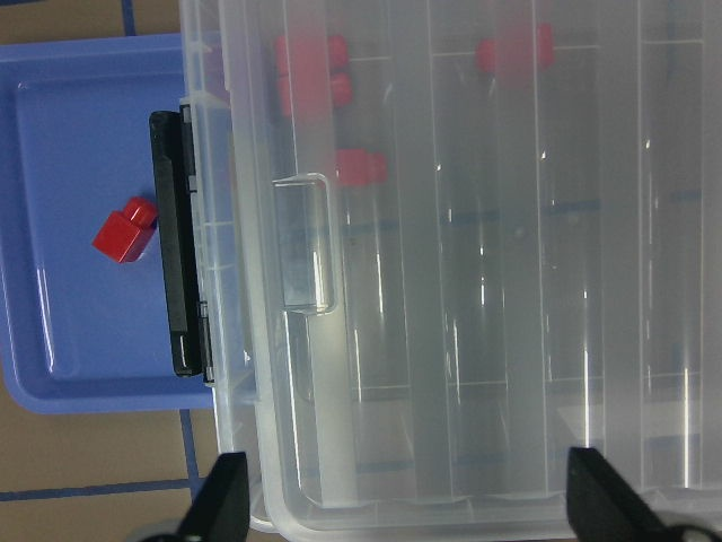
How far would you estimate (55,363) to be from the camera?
0.521m

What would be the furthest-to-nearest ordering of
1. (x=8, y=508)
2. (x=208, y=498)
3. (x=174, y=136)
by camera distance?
(x=8, y=508) → (x=174, y=136) → (x=208, y=498)

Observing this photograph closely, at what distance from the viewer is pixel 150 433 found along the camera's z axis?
0.531 meters

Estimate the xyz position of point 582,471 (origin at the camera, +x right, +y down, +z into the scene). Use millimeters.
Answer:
(58, 55, 143)

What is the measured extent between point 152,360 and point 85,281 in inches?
3.91

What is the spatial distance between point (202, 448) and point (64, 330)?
0.586 feet

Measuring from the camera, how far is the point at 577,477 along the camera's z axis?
146 millimetres

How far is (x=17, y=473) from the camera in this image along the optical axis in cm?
54.3

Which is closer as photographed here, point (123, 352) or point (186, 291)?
point (186, 291)

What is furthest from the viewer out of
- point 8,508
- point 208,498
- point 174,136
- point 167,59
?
point 8,508

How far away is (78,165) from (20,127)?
2.50 inches

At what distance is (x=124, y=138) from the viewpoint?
48.5 cm

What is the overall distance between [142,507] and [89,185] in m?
0.332

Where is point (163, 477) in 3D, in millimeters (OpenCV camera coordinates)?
(-213, 213, 542)

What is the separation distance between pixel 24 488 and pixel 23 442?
0.176 ft

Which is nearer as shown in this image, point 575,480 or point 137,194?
point 575,480

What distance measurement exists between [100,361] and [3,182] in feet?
0.620

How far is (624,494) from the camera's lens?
128mm

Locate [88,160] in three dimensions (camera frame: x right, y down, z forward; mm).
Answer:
(-262, -101, 490)

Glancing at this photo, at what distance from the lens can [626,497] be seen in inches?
4.99

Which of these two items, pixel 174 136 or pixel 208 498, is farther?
pixel 174 136

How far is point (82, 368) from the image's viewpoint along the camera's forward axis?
1.714 feet

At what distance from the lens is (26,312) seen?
1.652 ft
